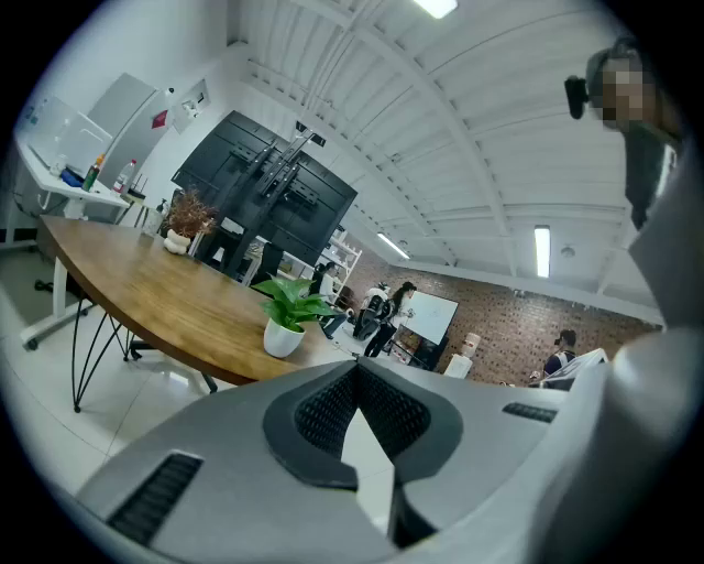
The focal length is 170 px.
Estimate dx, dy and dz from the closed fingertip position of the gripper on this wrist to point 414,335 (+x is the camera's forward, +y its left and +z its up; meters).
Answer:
(3.298, -1.320, -1.151)

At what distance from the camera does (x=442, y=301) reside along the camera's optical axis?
305.7cm

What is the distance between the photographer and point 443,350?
3.085 m

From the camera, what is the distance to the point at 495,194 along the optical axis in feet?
4.882

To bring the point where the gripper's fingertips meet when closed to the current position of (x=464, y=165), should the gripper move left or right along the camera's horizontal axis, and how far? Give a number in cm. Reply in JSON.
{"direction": "right", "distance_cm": 137.2}

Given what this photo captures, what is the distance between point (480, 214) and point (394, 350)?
323.3 centimetres

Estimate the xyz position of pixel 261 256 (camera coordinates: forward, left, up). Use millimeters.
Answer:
(2206, 1323, 348)

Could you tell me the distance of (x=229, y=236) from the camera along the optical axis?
155.2 centimetres

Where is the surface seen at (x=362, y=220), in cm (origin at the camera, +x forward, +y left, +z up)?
(404.1, -23.3, 149.5)

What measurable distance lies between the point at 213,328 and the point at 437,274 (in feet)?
14.669

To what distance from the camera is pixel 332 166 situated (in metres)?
2.787

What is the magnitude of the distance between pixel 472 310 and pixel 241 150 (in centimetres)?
419.6

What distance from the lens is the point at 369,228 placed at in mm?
4159

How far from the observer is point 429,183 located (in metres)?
2.180

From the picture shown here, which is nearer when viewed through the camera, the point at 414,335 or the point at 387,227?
the point at 414,335

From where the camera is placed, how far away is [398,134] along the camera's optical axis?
166.7cm

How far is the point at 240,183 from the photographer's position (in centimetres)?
76.1

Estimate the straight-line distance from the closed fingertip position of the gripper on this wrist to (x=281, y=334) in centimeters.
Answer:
30.1

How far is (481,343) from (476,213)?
7.815ft

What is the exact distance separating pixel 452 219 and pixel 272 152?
2.895 metres

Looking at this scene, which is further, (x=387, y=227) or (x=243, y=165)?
(x=387, y=227)

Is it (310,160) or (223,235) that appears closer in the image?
(310,160)

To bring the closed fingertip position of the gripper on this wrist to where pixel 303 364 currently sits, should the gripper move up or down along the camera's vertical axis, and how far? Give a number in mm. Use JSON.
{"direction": "down", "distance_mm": 164}

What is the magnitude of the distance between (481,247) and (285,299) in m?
3.673

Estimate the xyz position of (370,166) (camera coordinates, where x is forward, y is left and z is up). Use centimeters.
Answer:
(230.2, -26.5, 177.4)

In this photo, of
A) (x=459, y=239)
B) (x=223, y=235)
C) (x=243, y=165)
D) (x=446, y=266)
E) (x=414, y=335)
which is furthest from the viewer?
(x=446, y=266)

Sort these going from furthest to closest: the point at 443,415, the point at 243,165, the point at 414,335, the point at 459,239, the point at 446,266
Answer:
the point at 446,266 > the point at 414,335 > the point at 459,239 > the point at 243,165 > the point at 443,415
